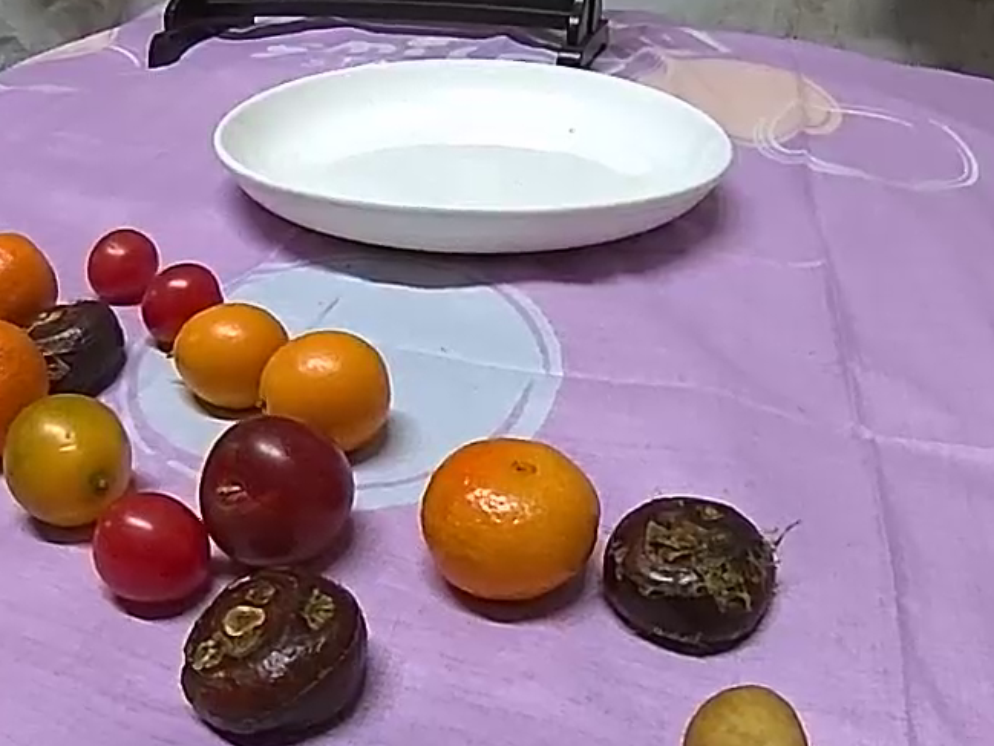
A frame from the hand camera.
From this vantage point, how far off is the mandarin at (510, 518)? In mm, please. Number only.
223
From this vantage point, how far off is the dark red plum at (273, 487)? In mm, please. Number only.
223
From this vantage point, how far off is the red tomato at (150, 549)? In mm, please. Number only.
218
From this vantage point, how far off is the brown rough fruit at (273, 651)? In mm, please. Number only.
194
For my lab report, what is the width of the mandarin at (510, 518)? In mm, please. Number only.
44
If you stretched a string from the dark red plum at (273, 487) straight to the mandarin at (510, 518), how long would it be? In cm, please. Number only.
5.9
